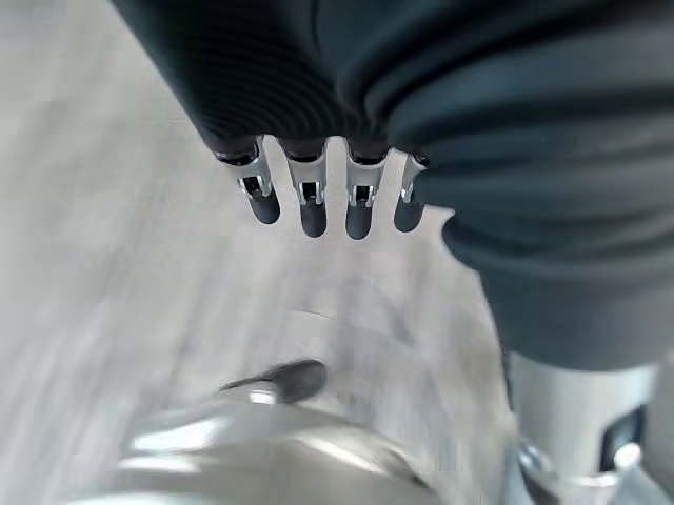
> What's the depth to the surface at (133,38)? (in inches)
The surface at (133,38) sits about 21.7 in away.
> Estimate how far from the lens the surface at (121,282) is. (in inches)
The depth is 20.4 in.
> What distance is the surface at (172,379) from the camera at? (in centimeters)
The surface at (172,379) sits about 51.0 cm away.
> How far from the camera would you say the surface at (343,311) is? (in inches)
It's about 21.7 in away.
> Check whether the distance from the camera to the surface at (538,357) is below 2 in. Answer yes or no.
No.
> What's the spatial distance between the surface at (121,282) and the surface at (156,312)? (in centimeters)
Around 7.1 cm, point to point.
